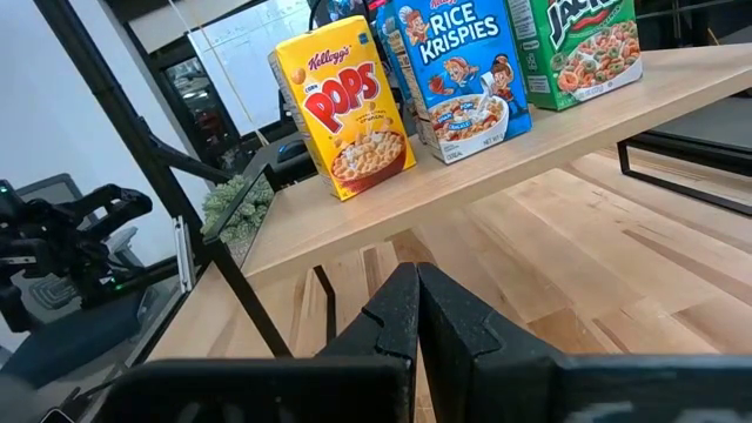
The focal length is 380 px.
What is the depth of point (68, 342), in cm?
154.2
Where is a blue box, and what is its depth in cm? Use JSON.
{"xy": [452, 41], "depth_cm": 25.9}
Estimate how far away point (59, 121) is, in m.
2.584
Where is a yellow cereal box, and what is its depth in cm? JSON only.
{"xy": [327, 68], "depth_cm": 27.6}
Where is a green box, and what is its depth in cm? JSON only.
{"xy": [576, 34], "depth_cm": 28.1}
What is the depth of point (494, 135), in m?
0.284
